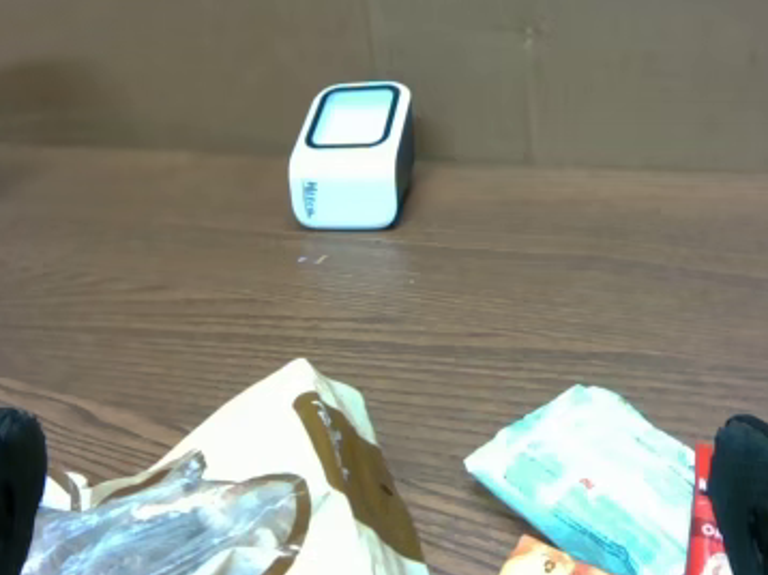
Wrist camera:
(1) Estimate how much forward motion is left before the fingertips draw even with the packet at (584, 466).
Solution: approx. 14.6 cm
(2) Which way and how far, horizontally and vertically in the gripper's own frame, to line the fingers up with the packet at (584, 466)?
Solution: right: 8.5 cm and down: 15.4 cm
